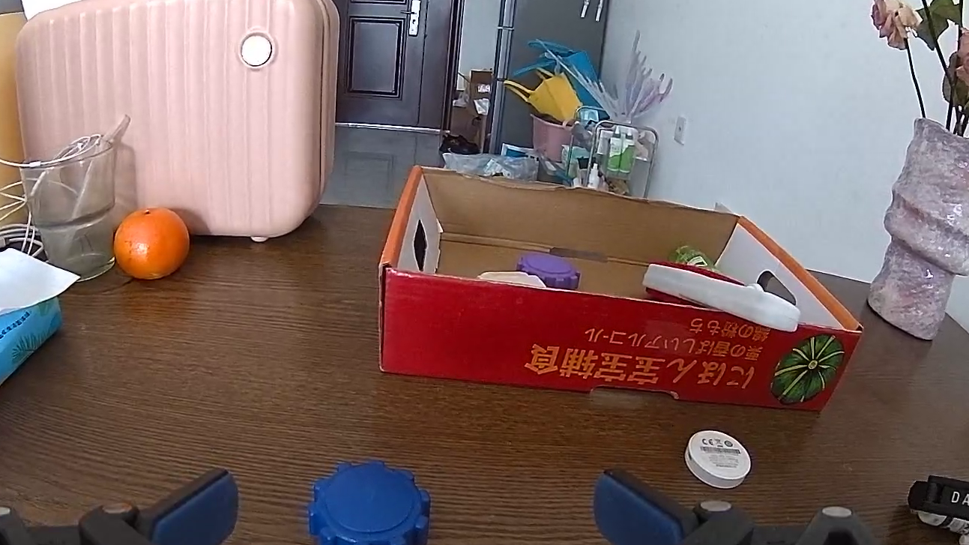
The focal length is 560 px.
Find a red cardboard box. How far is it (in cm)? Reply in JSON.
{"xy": [608, 354], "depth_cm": 31.9}
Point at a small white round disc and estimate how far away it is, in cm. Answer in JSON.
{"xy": [717, 457], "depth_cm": 27.9}
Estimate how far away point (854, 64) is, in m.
0.755
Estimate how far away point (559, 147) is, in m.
2.391
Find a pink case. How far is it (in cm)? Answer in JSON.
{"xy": [174, 111], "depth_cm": 41.4}
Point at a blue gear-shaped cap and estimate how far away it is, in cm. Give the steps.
Location: (370, 525)
Opposite edges: (307, 516), (429, 516)
Span in the image = 429 − 307 = 122 px
True span ≈ 5.2 cm
Depth = focal length × true span ÷ span in the image = 560 × 5.2 ÷ 122 = 23.9 cm
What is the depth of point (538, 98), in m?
2.495
